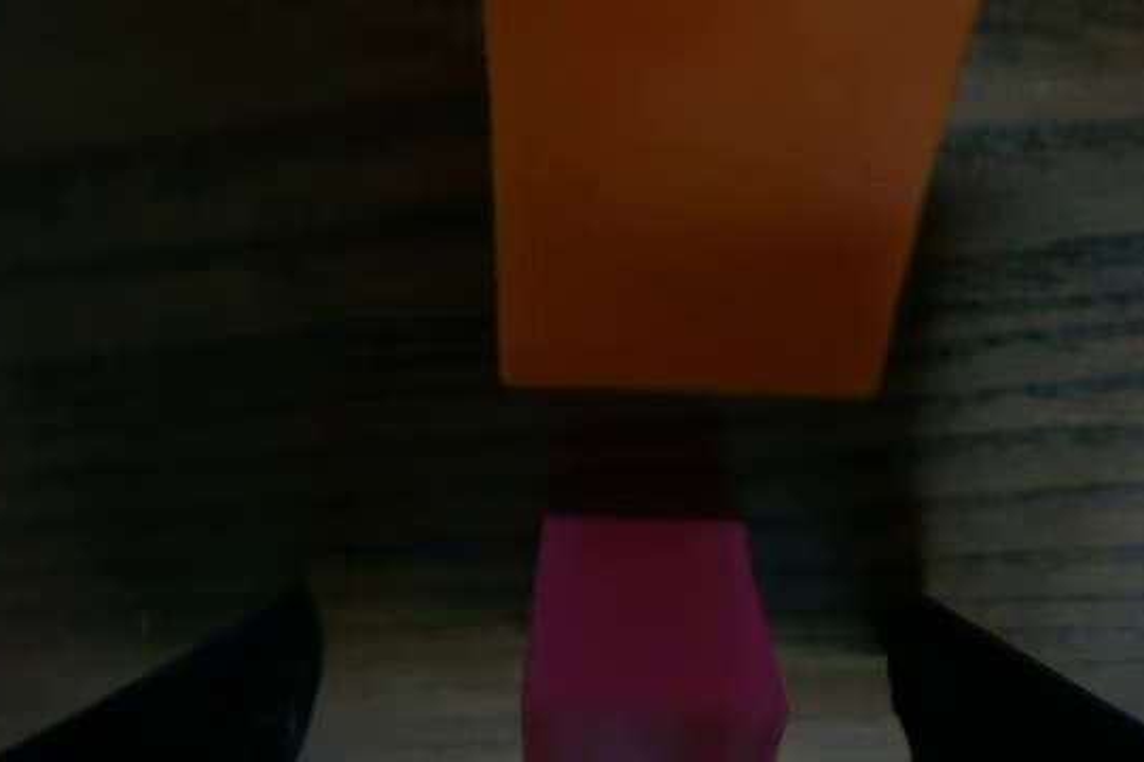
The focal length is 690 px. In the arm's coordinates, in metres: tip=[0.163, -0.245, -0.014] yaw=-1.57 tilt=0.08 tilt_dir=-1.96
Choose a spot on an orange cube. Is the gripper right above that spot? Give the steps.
Orange cube: pixel (704, 191)
Going straight down, the gripper lands at: (603, 633)
Error right in the picture: about 0.006 m
Error up in the picture: about 0.068 m
Picture right, in the arm's axes = (cos(yaw), sin(yaw)) = (cos(-1.57), sin(-1.57)) = (0.001, -1.000)
Picture up, in the arm's axes = (-sin(yaw), cos(yaw)) = (1.000, 0.001)
Move = error right * picture right + error up * picture up = 0.006 * (0.001, -1.000) + 0.068 * (1.000, 0.001) = (0.068, -0.006) m
Goal = tip + move = (0.163, -0.245) + (0.068, -0.006) = (0.231, -0.251) m
Distance to move = sqrt(0.068^2 + (-0.006)^2) = 0.068 m
Lined up (within 0.02 m)? 0.068 >= 0.02, so no
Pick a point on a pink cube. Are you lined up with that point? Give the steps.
Pink cube: pixel (649, 633)
Going straight down, the gripper lands at: (603, 633)
Error right in the picture: about 0.005 m
Error up in the picture: about 0.022 m
Picture right, in the arm's axes = (cos(yaw), sin(yaw)) = (cos(-1.57), sin(-1.57)) = (0.001, -1.000)
Picture up, in the arm's axes = (-sin(yaw), cos(yaw)) = (1.000, 0.001)
Move = error right * picture right + error up * picture up = 0.005 * (0.001, -1.000) + 0.022 * (1.000, 0.001) = (0.022, -0.005) m
Goal = tip + move = (0.163, -0.245) + (0.022, -0.005) = (0.185, -0.250) m
Distance to move = sqrt(0.022^2 + (-0.005)^2) = 0.023 m
Lined up (within 0.02 m)? 0.023 >= 0.02, so no
